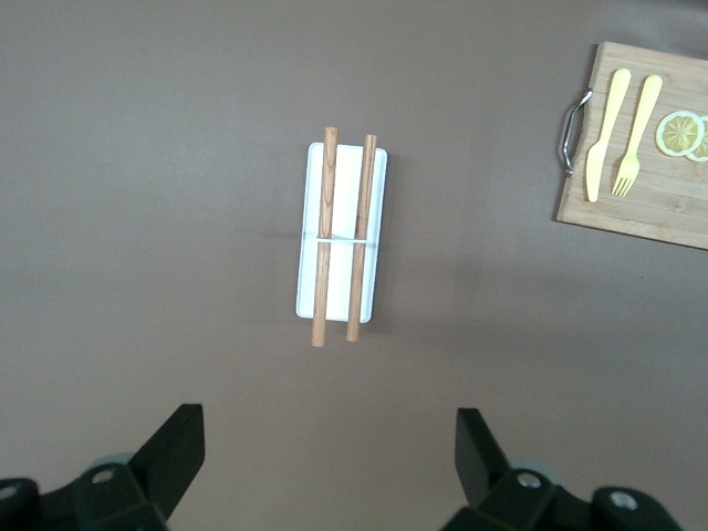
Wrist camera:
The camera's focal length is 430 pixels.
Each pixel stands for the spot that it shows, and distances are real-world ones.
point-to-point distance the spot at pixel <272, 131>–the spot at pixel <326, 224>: 0.197 metres
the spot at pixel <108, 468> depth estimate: 0.114 metres
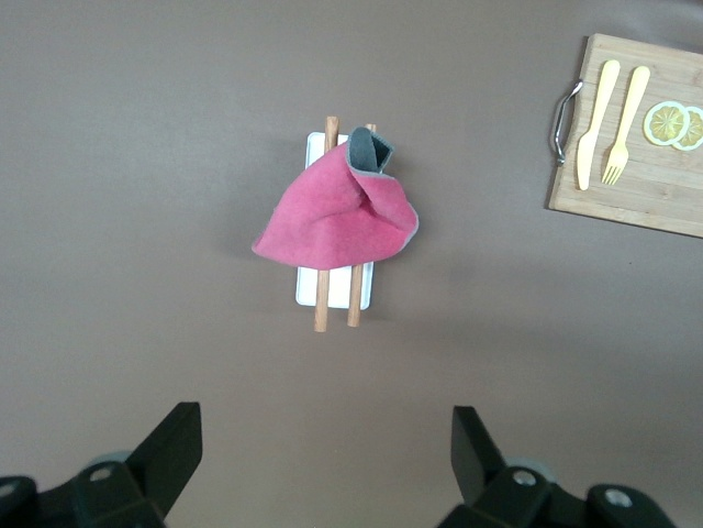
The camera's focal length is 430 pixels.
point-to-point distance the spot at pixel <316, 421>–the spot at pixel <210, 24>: 0.582 metres
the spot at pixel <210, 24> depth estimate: 0.564 metres
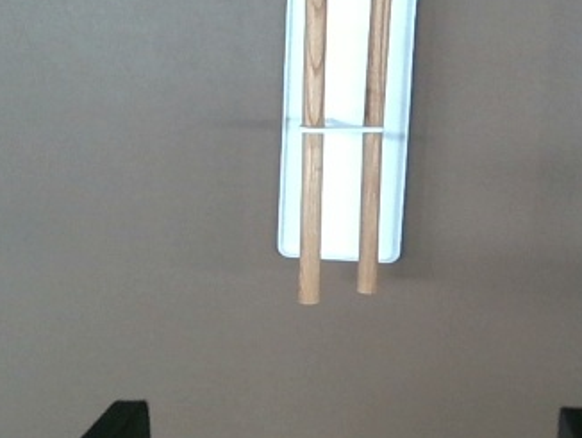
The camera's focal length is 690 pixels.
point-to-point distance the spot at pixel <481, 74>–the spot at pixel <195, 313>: 0.327 metres
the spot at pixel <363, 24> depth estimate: 0.536 metres
